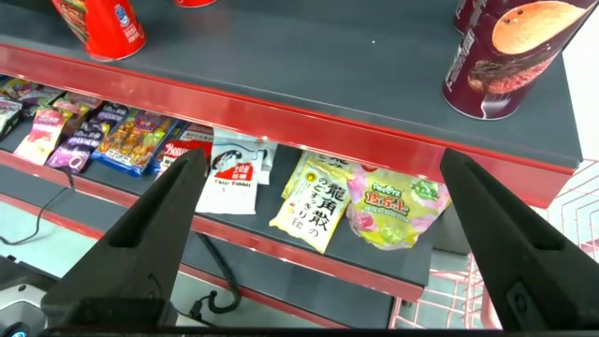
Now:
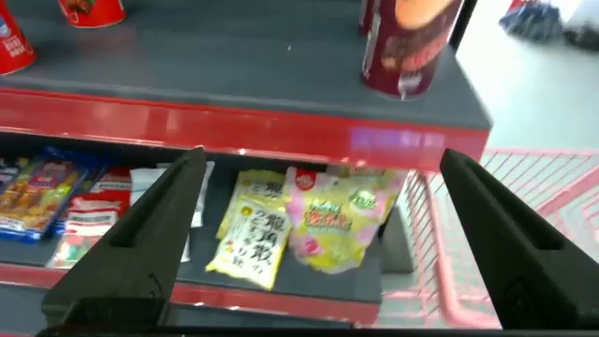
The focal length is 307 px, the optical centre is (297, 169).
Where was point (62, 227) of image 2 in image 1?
[157, 167]
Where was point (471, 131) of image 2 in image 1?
[554, 165]
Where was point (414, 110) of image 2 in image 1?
[492, 134]
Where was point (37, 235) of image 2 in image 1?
[139, 171]
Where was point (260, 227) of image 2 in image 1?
[322, 194]
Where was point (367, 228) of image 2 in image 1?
[424, 218]
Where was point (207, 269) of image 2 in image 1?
[270, 224]
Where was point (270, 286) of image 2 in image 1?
[323, 250]
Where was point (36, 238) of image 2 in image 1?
[138, 173]
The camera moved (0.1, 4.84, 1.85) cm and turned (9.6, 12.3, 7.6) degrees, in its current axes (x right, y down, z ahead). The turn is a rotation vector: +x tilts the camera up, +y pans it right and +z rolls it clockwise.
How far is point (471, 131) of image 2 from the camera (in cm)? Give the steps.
Same point in image 1: (554, 165)
Lens distortion: small
Without the rotation = (554, 165) rotated by (-9.6, -12.3, -7.6) degrees = (459, 188)
Shift in y = 188 - 131 = 57 px
Pixels from centre = 188 - 169 = 19 px
Depth = (focal length · move down - pixels from centre · move ahead) / shift = (307 · 4.84 - 19 · 1.85) / 57 = (1485.88 - 35.15) / 57 = 1450.73 / 57 = 25.5 cm
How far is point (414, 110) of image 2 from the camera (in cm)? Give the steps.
Same point in image 1: (492, 134)
Lens distortion: small
Without the rotation = (492, 134) rotated by (-9.6, -12.3, -7.6) degrees = (406, 168)
Shift in y = 168 - 110 = 58 px
Pixels from centre = 168 - 169 = -1 px
Depth = (focal length · move down - pixels from centre · move ahead) / shift = (307 · 4.84 - (-1) · 1.85) / 58 = (1485.88 - (-1.85)) / 58 = 1487.73 / 58 = 25.7 cm
